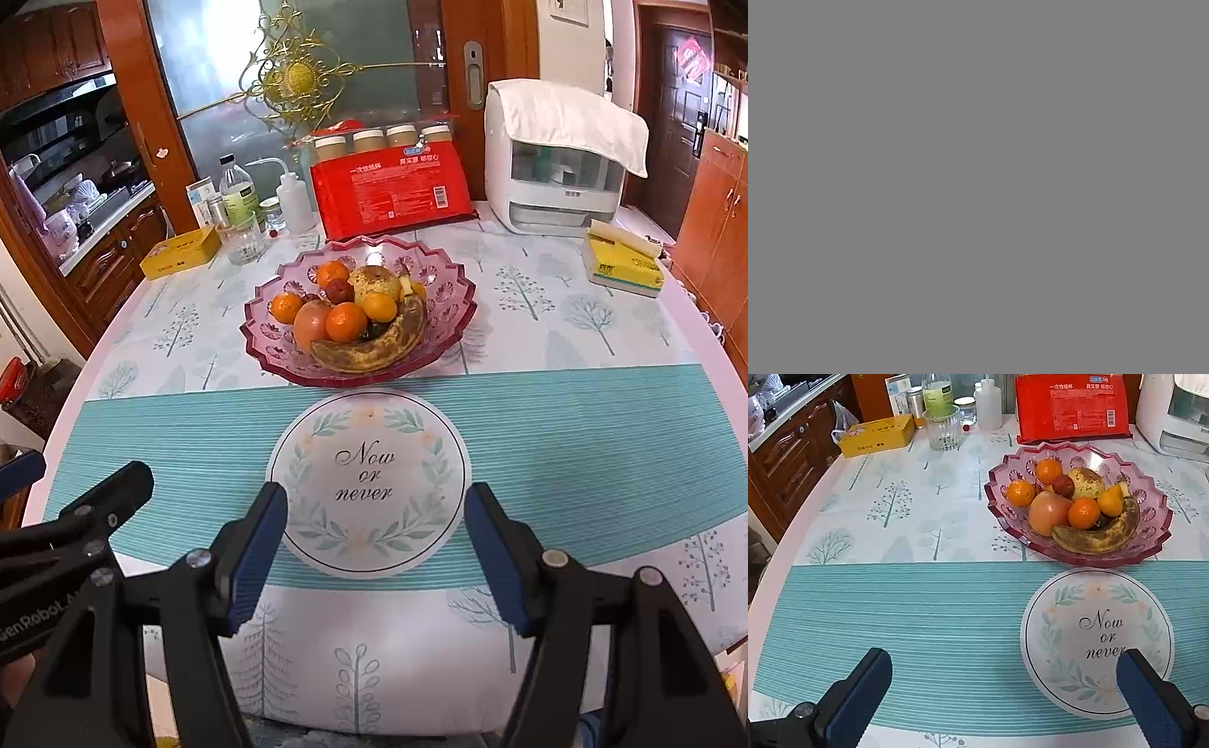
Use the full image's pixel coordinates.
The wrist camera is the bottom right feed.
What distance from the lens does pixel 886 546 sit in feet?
1.42

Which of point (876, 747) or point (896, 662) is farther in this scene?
point (896, 662)

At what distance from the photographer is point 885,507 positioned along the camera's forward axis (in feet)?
1.62

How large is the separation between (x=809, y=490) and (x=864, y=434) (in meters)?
1.12

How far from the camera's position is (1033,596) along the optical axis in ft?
1.17

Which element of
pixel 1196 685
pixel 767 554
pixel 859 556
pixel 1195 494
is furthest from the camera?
pixel 767 554

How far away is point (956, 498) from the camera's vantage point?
487mm

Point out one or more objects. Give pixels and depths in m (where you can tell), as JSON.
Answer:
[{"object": "browned banana", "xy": [1099, 537], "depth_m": 0.343}, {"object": "glass tumbler", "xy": [943, 428]}, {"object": "apple", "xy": [1048, 512], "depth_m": 0.368}, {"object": "yellow box", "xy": [877, 434], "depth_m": 0.606}, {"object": "pink glass bowl", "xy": [1155, 533]}, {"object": "small red fruit", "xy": [1064, 485], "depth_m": 0.392}]

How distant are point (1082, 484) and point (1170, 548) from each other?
0.593ft

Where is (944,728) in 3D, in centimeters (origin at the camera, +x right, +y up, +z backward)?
(-3.9, -18.0, -26.4)

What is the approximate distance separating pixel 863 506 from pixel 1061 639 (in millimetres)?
423

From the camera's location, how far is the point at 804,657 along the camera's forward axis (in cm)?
32.5

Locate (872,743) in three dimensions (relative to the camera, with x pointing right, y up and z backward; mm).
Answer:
(-126, -205, -255)

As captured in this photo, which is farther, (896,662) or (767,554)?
(767,554)

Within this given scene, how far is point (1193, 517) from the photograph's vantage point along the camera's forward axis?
0.42 metres

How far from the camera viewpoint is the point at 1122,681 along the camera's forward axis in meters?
0.10

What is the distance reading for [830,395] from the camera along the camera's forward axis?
4.831 ft

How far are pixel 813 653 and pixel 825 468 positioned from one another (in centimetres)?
165.4
